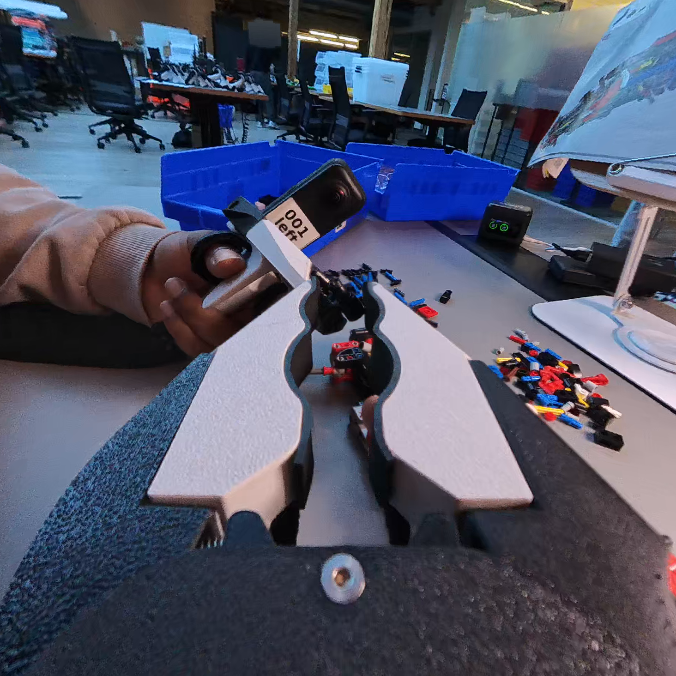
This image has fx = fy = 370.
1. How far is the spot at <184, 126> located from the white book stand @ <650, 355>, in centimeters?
Straight line: 533.8 cm.
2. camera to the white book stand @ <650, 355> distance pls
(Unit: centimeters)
Close to 36.6 cm.
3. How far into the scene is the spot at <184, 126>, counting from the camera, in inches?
175.6 in.
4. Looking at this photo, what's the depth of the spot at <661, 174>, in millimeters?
It's roughly 305 mm from the lens.
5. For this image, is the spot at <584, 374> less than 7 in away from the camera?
Nope
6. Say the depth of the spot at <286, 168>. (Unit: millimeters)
It's roughly 688 mm from the lens.
